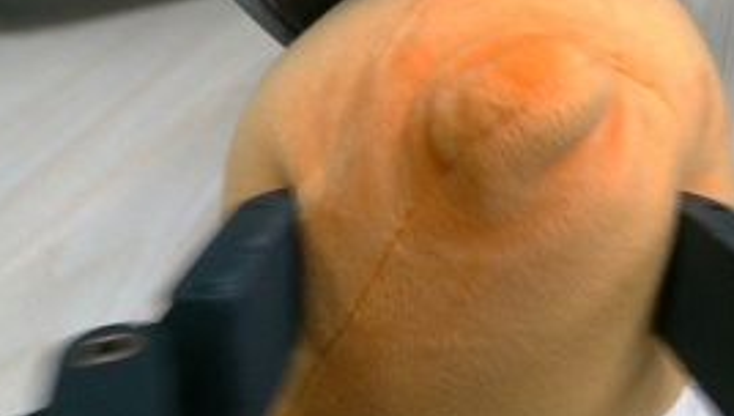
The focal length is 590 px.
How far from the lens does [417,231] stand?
2.99 inches

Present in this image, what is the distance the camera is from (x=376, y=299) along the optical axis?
0.259 ft

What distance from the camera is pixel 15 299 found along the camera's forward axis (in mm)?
192

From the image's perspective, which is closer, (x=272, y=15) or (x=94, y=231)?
(x=272, y=15)

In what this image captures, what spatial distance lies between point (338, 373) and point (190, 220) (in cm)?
14.1

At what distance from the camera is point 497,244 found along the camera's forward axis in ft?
0.242

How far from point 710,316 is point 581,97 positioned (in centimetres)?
3.5

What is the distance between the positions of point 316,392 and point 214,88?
0.197 metres

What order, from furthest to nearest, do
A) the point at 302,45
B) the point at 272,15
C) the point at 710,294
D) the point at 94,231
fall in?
the point at 94,231, the point at 272,15, the point at 302,45, the point at 710,294

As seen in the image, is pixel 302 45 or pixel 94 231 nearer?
pixel 302 45

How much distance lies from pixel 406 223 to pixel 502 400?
0.090ft

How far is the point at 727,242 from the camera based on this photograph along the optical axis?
7.1 centimetres

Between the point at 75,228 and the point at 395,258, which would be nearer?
the point at 395,258

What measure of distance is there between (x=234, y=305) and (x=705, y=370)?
0.062m

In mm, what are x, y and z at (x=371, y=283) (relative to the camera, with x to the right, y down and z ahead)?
(1, 10, 79)

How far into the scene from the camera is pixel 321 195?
8.4cm

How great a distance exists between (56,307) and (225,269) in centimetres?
14.5

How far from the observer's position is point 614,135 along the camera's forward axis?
0.073 metres

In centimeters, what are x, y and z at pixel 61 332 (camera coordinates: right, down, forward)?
(-8.9, 3.7, 18.4)

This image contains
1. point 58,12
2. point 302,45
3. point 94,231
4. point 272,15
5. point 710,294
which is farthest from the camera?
point 58,12

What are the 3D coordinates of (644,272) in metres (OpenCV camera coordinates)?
(0.039, 0.009, 0.080)

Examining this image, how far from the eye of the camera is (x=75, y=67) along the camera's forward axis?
10.49 inches

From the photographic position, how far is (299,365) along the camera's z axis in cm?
8.6
